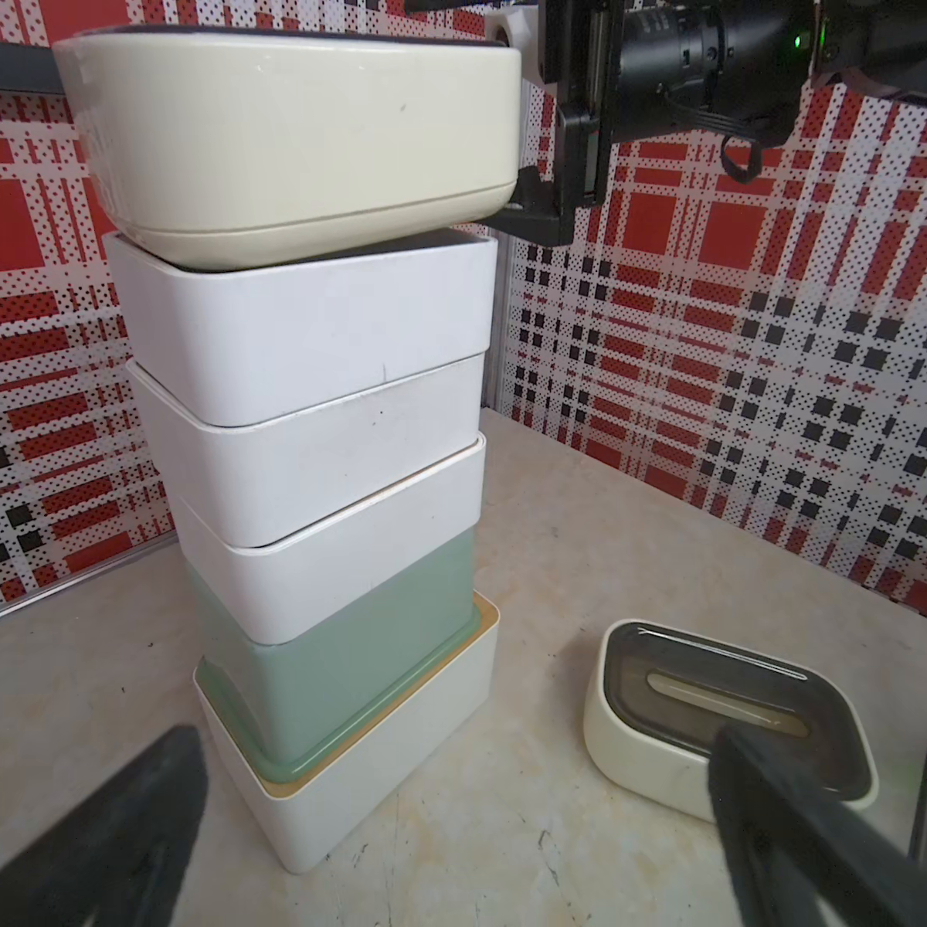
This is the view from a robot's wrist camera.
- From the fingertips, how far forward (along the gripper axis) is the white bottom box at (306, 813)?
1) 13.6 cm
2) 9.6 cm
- 1
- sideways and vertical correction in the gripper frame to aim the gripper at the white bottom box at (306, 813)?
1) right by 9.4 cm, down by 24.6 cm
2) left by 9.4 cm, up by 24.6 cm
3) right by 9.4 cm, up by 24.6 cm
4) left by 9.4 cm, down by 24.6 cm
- 4
